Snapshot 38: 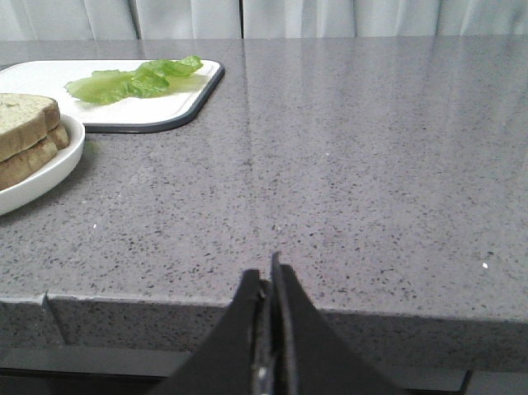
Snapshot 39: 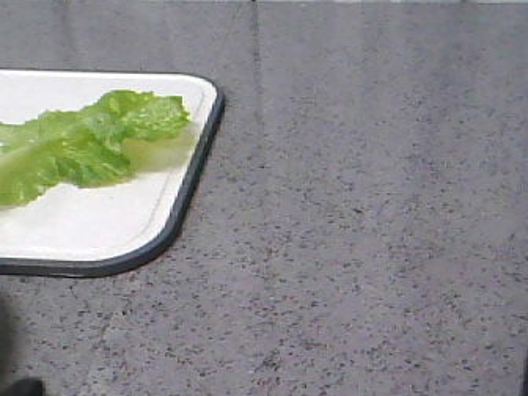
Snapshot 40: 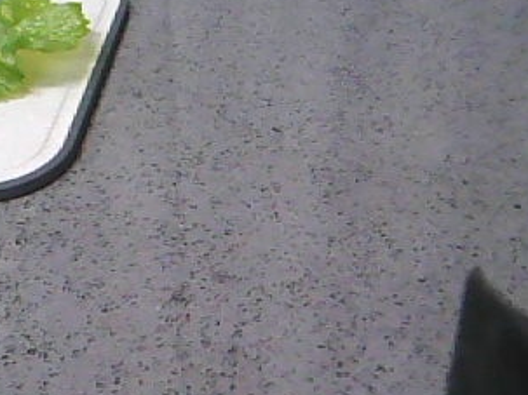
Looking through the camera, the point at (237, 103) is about 483 millimetres away.
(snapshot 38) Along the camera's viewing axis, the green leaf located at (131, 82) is 453 millimetres out.
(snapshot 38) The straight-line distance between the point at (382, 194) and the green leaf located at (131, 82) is 312 millimetres.
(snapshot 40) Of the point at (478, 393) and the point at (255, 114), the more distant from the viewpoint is the point at (255, 114).
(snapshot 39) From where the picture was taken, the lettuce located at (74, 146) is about 493 millimetres away.
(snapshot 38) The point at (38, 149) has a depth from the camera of 312 millimetres.
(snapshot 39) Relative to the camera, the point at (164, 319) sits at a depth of 389 millimetres.
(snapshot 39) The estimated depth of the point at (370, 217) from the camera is 456 millimetres.
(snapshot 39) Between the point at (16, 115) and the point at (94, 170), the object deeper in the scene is the point at (16, 115).
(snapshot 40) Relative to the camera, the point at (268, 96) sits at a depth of 490 millimetres.
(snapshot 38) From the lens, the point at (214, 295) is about 202 millimetres away.
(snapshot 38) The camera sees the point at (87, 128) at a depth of 381 millimetres.
